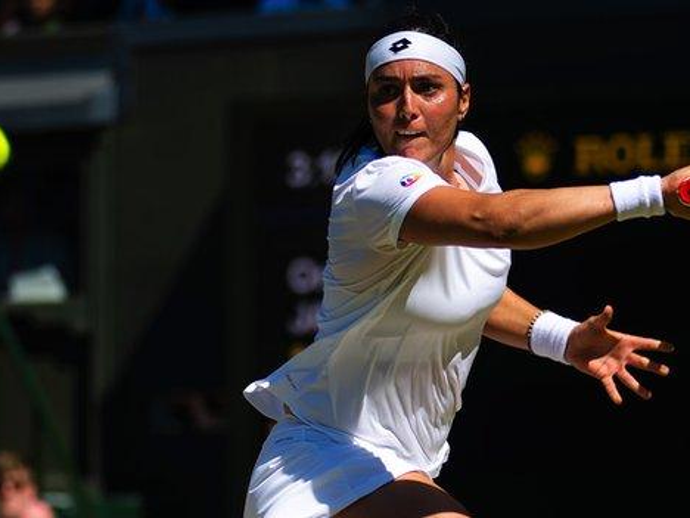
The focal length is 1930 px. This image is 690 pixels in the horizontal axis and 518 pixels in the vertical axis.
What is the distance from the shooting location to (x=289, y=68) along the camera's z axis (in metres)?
10.1

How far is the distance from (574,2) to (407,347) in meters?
5.14

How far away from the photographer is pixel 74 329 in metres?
11.3

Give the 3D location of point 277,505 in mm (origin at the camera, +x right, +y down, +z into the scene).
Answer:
(-147, 541, 4254)

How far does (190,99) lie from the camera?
10675 millimetres

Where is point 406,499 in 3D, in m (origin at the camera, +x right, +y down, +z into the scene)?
(0.13, 0.52, 4.17)

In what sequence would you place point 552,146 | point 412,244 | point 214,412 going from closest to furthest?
point 412,244 < point 552,146 < point 214,412

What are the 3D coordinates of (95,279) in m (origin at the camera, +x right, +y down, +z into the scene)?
(-1.45, 0.12, 11.26)

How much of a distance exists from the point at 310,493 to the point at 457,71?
1043 mm

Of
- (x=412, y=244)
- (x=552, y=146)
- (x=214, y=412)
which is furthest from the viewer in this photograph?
(x=214, y=412)

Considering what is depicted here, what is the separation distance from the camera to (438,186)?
13.4 feet

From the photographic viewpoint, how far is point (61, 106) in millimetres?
11387

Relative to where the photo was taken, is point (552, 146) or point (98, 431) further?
point (98, 431)

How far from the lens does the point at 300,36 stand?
10.1 m

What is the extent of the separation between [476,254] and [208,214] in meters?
6.48

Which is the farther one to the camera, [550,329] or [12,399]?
[12,399]

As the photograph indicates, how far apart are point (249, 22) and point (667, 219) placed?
9.12ft

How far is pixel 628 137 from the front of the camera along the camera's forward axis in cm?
865

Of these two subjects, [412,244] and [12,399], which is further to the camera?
[12,399]

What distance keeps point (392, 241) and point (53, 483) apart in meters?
7.57

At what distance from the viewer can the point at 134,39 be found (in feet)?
35.3

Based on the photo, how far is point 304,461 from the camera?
4307mm

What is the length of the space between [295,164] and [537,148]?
4.07ft
